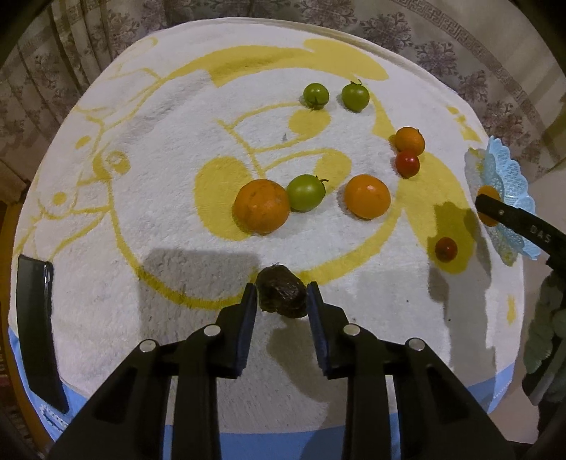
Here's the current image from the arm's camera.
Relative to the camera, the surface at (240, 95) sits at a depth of 20.2 cm.
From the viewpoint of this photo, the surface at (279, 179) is 18.3 cm away.
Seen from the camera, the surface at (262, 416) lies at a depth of 12.8 cm.
